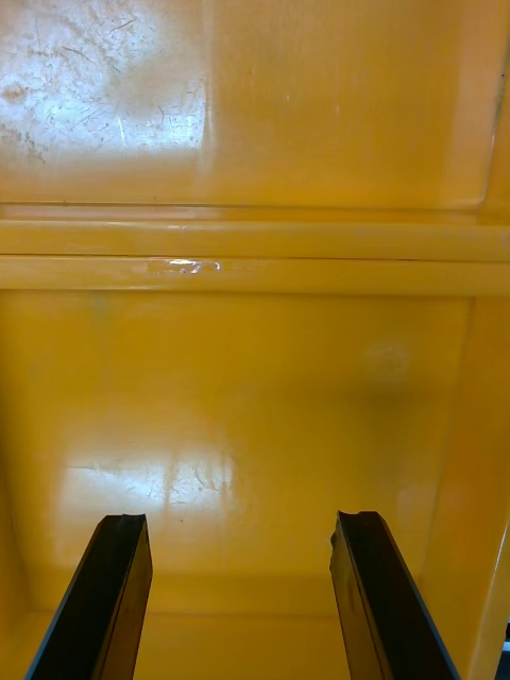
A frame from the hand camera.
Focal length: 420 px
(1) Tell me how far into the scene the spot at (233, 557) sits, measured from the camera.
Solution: 307 millimeters
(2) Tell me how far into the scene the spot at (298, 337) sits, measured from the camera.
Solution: 254 millimeters
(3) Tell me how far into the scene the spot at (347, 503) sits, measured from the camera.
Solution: 290 millimeters
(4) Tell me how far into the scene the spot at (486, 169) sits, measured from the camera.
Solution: 224 millimeters
